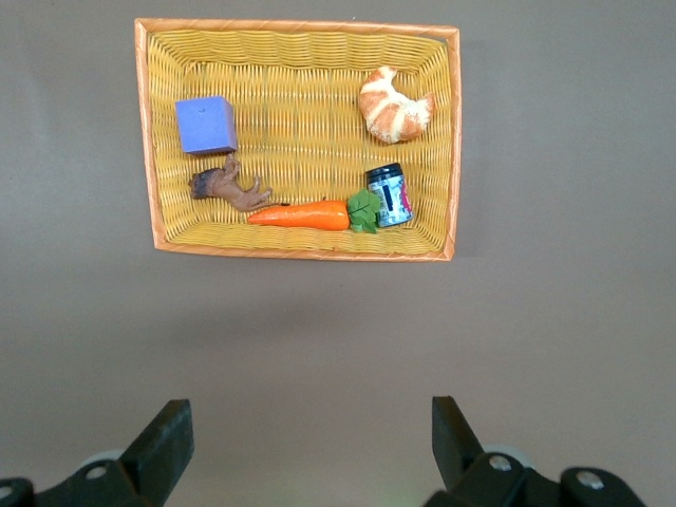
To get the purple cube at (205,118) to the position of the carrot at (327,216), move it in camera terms 15.1 cm to the right, 11.7 cm down and 4.6 cm forward.
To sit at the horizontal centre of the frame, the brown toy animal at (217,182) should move right.
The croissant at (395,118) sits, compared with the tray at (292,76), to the right in the photo.
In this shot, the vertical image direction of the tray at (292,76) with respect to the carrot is up.
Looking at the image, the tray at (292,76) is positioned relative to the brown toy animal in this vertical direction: up.
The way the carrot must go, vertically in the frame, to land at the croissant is up.
